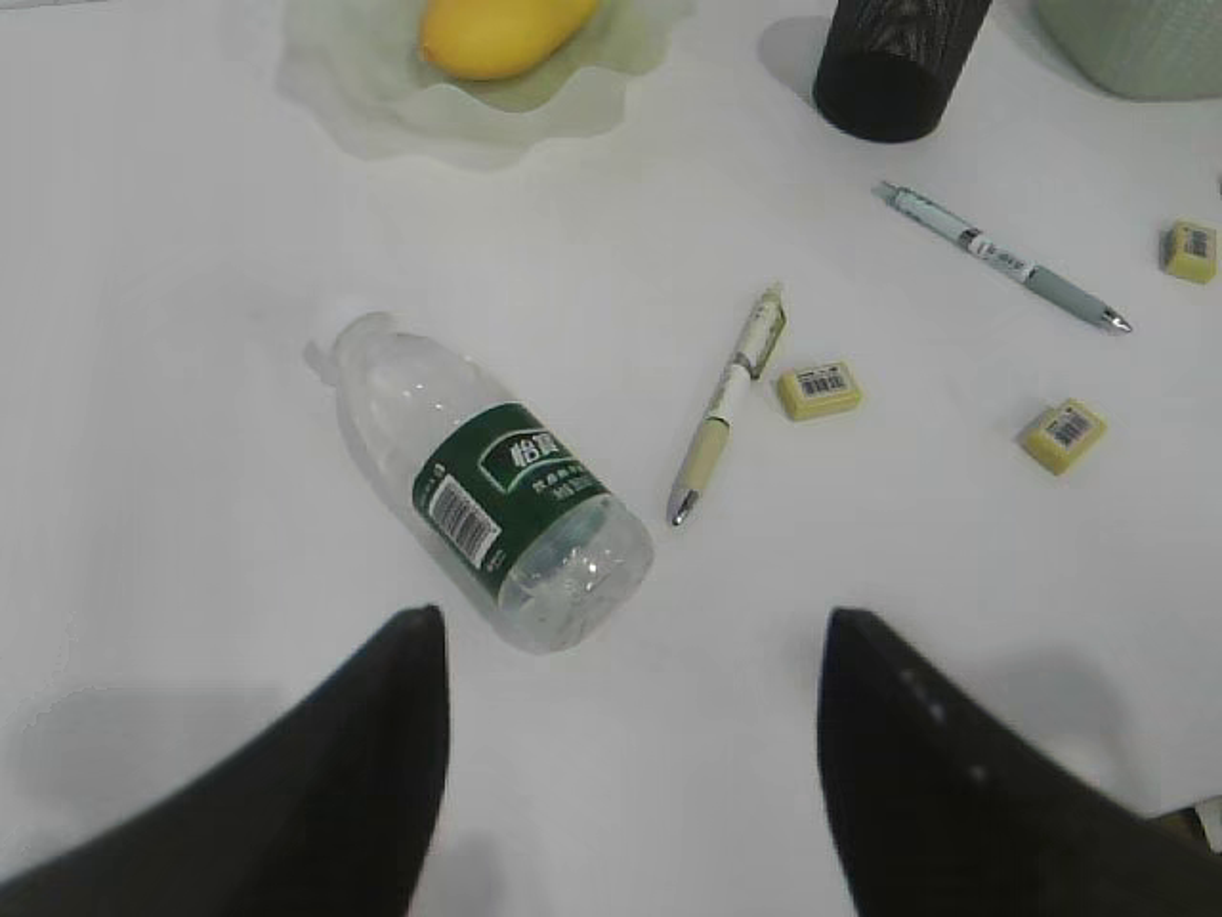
Prompt: Which of these is tinier in real life, the small yellow eraser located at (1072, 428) or the bottle?
Response: the small yellow eraser

Prompt: If the small yellow eraser were picked up and set down at the bottle, which way would it have moved across the image: left or right?
Response: left

